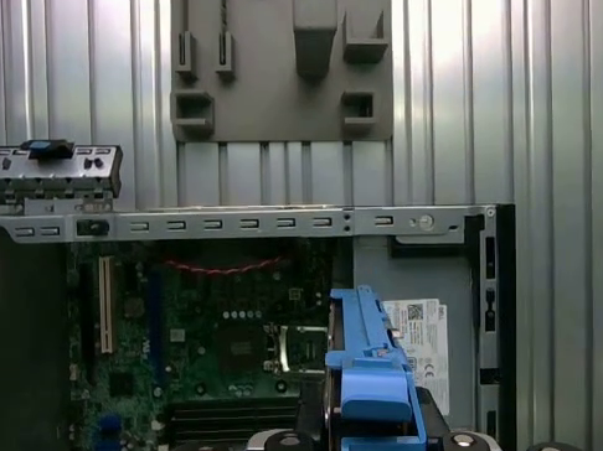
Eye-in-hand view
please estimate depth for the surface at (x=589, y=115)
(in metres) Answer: 0.460 metres from the camera.
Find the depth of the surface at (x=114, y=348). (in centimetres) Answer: Approximately 45.6 centimetres.
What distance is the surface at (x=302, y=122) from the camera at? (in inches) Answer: It's 18.2 inches away.
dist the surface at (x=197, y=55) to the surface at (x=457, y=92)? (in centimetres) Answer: About 24.8 centimetres, straight-line.
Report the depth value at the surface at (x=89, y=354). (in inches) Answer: 18.2 inches from the camera.
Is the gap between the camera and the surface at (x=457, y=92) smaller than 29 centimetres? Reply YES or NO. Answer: NO
